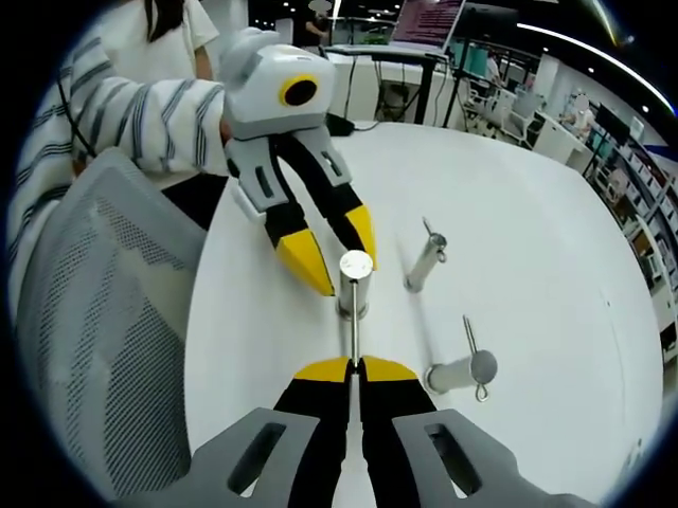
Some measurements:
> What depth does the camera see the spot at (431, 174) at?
30 cm
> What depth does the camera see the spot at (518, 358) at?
15 cm
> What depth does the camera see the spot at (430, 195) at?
27 cm
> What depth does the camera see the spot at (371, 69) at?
134 cm
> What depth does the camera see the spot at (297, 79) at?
10 cm
